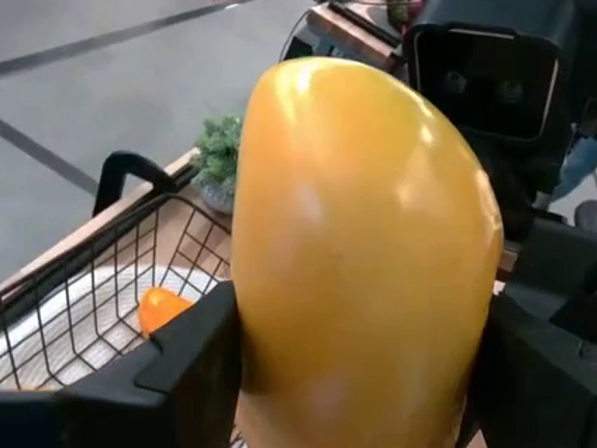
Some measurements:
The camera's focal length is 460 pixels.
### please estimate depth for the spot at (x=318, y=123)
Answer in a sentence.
The distance between the camera and the spot at (x=318, y=123) comes out to 7.8 cm.

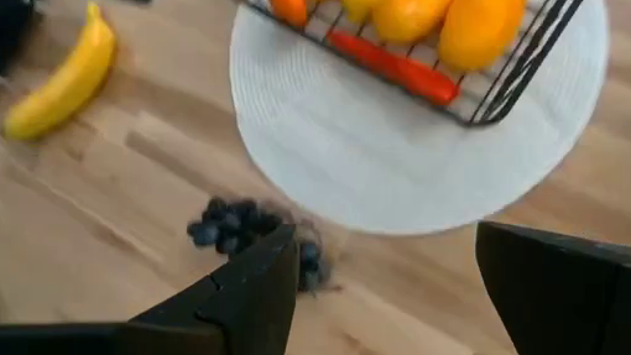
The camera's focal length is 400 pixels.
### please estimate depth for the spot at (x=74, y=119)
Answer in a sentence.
The distance between the camera and the spot at (x=74, y=119) comes out to 49.8 cm.

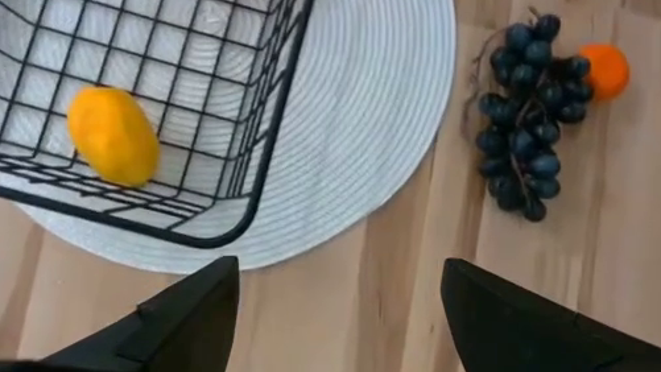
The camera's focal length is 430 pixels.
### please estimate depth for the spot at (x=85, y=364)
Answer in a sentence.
The distance between the camera and the spot at (x=85, y=364) comes out to 5.4 cm.

